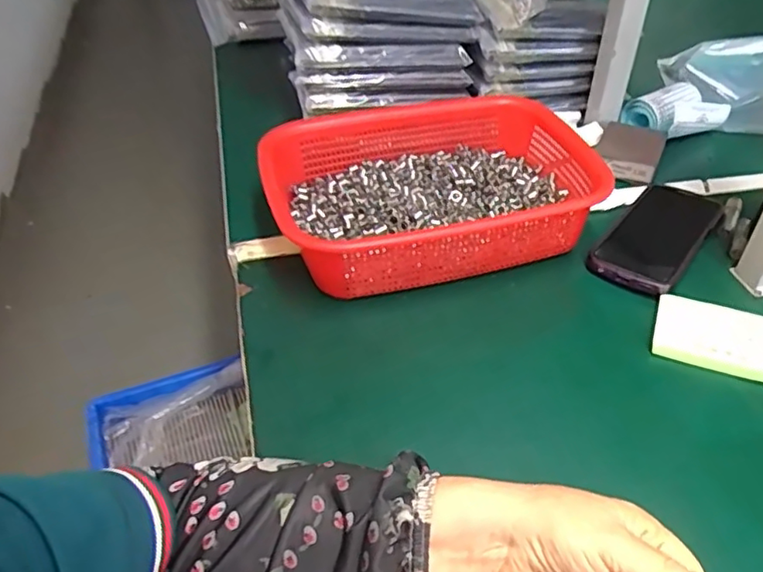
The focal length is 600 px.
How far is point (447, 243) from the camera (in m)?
0.509
